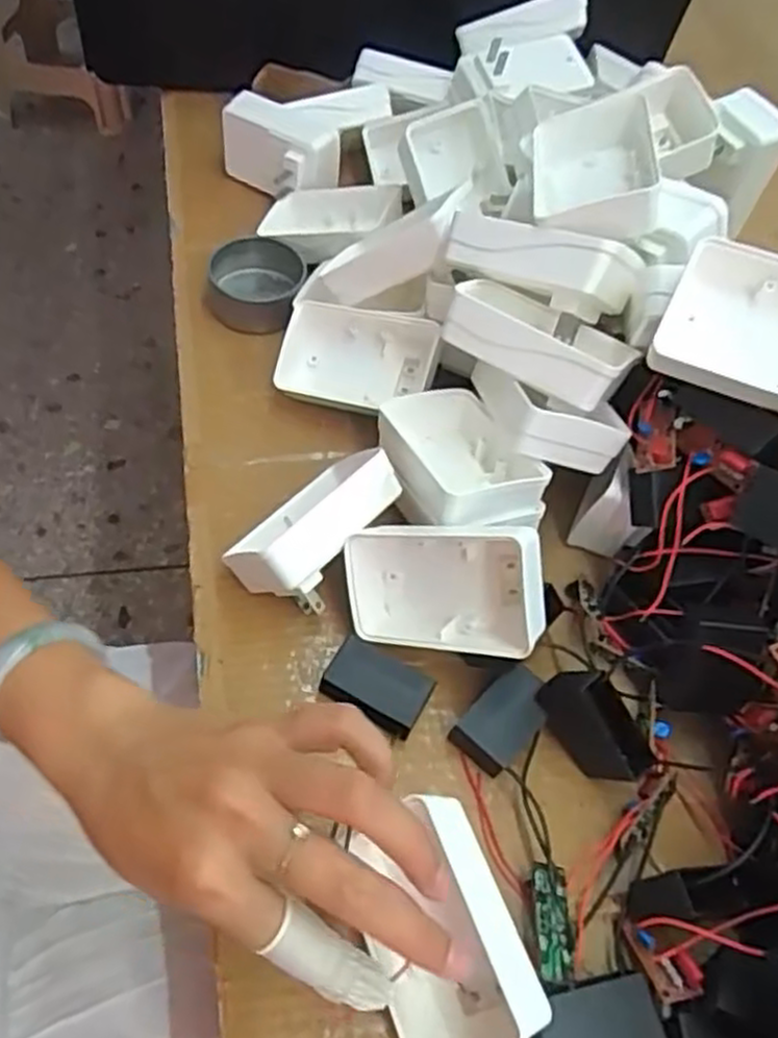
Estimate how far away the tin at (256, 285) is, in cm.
51.7
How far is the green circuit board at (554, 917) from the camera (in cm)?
32.2
